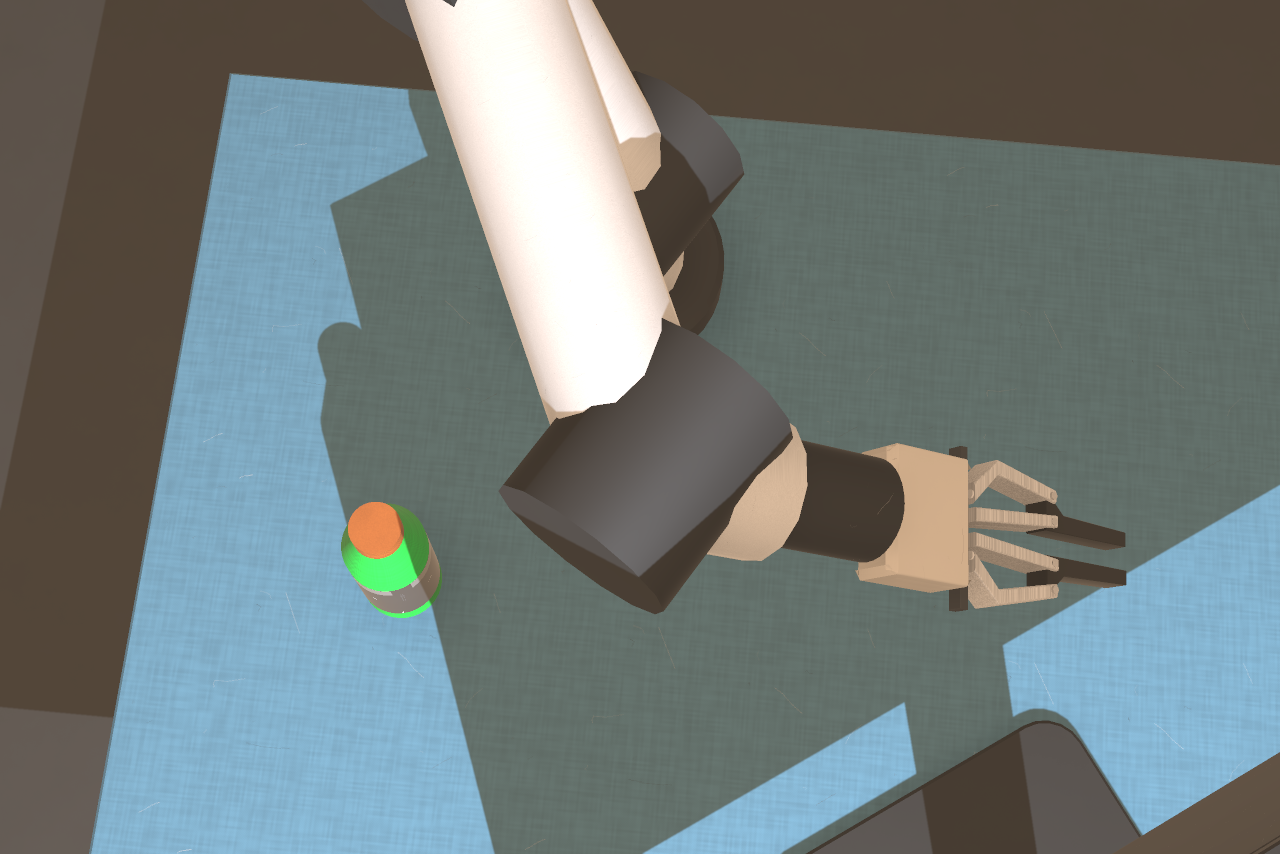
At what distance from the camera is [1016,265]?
3.927 feet

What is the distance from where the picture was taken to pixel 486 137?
85.0cm

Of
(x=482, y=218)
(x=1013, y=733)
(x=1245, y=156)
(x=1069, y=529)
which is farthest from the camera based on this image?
(x=1245, y=156)

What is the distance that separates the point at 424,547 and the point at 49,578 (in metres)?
0.964

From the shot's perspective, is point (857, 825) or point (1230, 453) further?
point (1230, 453)

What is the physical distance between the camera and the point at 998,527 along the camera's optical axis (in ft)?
3.286

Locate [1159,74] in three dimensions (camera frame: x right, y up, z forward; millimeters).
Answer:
(596, 405, 2051)

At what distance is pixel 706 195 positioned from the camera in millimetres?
1045

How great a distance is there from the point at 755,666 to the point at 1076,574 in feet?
0.697

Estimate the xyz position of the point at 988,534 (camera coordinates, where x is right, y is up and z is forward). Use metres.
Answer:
(0.223, -0.069, 1.141)

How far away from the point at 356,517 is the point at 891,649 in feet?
1.144

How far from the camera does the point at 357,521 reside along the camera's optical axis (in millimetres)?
1003

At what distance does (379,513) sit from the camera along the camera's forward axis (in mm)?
1004

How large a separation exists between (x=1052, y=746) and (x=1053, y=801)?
0.109 ft

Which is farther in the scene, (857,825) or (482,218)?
(857,825)

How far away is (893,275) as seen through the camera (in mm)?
1194

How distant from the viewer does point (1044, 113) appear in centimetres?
203.5
